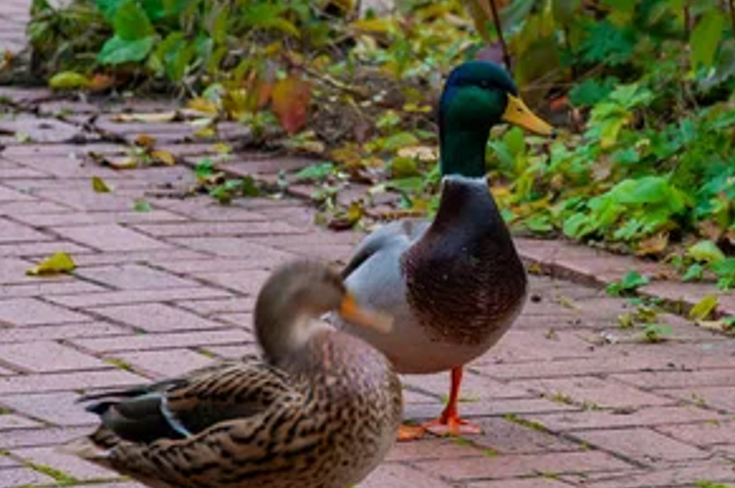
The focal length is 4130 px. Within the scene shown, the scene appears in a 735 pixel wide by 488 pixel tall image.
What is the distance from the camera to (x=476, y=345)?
996 cm

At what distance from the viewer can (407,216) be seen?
13.7 metres

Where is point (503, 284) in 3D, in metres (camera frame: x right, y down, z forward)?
(0.33, 0.10, 9.98)

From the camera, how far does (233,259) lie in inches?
505

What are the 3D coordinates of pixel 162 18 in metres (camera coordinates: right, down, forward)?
(-0.87, -0.96, 17.59)

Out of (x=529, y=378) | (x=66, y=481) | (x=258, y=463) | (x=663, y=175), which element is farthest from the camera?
(x=663, y=175)

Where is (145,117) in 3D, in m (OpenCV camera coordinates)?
(-0.88, -0.50, 16.46)

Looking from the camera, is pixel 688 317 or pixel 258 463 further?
pixel 688 317

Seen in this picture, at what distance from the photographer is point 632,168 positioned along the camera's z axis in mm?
14039

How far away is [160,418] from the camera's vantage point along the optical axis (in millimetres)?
8020

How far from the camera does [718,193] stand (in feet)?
43.5

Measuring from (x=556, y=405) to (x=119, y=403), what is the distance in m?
2.51

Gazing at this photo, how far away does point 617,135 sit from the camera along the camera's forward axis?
568 inches

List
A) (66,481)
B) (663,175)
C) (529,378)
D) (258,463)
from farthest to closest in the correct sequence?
(663,175) → (529,378) → (66,481) → (258,463)

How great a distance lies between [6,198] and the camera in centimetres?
1402

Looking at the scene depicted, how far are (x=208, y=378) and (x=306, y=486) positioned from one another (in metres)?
0.40

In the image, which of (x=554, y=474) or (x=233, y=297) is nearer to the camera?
(x=554, y=474)

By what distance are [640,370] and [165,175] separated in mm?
4179

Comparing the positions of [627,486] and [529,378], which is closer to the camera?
[627,486]

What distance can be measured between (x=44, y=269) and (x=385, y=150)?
3.14m

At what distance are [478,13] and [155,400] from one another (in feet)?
24.9

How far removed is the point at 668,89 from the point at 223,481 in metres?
7.64

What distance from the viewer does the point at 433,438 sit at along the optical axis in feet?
32.9
